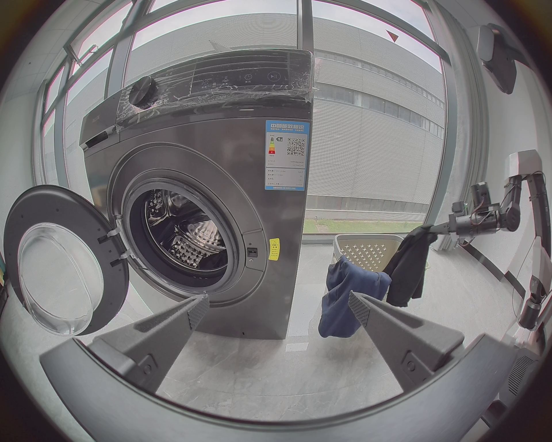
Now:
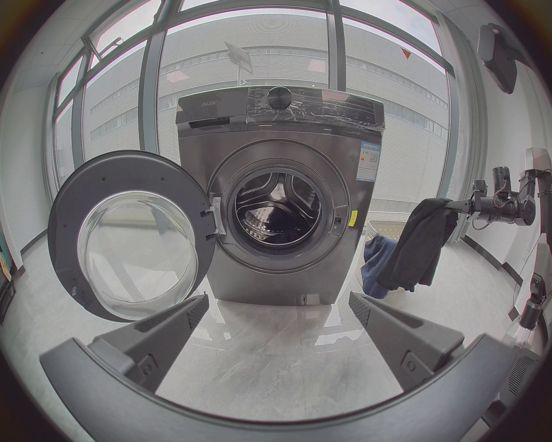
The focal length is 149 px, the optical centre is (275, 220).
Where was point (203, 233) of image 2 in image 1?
[106, 260]
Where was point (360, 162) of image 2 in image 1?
[267, 158]
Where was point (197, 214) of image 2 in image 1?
[95, 241]
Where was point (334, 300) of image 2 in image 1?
[284, 335]
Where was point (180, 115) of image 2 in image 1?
[81, 136]
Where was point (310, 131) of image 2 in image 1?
[179, 124]
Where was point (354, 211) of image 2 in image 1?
[274, 240]
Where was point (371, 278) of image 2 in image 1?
[329, 317]
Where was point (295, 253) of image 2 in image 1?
[210, 287]
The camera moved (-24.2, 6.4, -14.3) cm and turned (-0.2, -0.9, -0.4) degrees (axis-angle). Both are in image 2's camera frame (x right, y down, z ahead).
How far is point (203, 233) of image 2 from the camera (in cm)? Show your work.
Match in image 1: (106, 260)
Lens distortion: too large to triangulate
Estimated depth ≈ 40.3 cm
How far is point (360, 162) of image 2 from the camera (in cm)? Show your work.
Match in image 1: (267, 158)
Lens distortion: too large to triangulate
Estimated depth ≈ 36.3 cm
